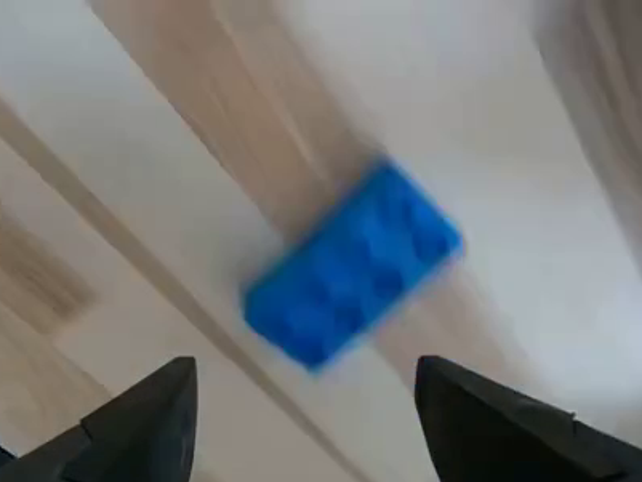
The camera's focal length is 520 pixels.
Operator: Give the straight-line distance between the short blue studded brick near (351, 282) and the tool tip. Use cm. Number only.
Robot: 5.9
